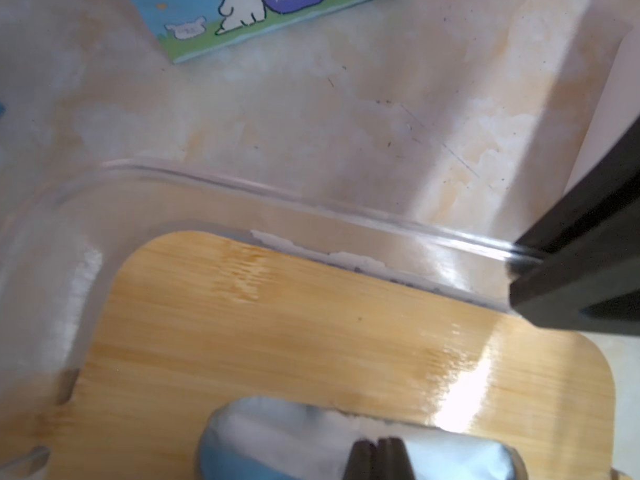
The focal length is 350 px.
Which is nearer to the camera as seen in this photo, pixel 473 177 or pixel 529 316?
pixel 529 316

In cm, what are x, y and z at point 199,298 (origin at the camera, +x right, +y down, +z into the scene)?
(-3.1, 1.5, 10.0)

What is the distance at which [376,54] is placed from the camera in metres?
0.197

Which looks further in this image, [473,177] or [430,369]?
[473,177]

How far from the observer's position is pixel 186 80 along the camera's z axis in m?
0.194

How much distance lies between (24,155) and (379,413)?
0.642 feet

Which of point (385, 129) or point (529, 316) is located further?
point (385, 129)

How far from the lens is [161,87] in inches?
7.63

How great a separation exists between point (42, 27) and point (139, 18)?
43 mm

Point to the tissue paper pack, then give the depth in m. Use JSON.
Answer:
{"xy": [267, 0], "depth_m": 0.172}

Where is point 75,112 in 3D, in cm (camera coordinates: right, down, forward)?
(-11.4, -5.6, 19.2)

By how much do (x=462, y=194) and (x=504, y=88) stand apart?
0.214 feet

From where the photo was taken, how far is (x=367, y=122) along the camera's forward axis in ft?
0.628

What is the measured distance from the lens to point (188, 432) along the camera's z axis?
9.3 cm

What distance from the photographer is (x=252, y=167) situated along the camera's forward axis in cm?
18.8

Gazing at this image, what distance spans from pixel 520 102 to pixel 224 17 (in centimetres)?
16.0

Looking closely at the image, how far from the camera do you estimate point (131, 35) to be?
19.7 centimetres

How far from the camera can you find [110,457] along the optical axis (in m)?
0.092
